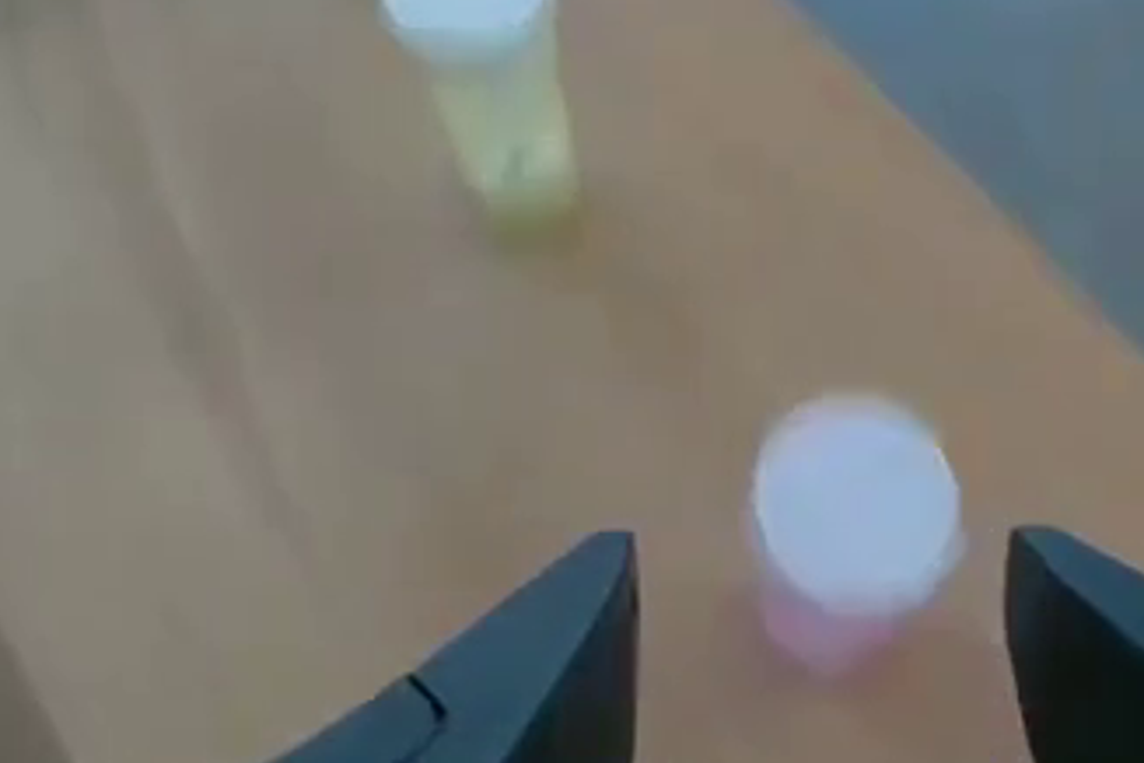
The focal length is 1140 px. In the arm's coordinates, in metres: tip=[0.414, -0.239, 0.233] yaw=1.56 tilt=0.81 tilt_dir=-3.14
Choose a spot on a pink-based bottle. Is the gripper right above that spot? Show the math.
Pink-based bottle: at (841, 533)
Spot straight below the gripper: (798, 730)
Offset right in the picture ≈ 0.003 m
Offset up in the picture ≈ 0.014 m
Picture right, in the arm's axes = (cos(yaw), sin(yaw)) = (cos(1.56), sin(1.56)) = (0.011, 1.000)
Picture up, in the arm's axes = (-sin(yaw), cos(yaw)) = (-1.000, 0.011)
Move = offset right × picture right + offset up × picture up = 0.003 × (0.011, 1.000) + 0.014 × (-1.000, 0.011) = (-0.014, 0.003) m
New position = tip + move = (0.414, -0.239) + (-0.014, 0.003) = (0.400, -0.236) m
Distance to move = √((-0.014)² + 0.003²) = 0.014 m
Lined up (within 0.02 m)? 0.014 < 0.02, so yes
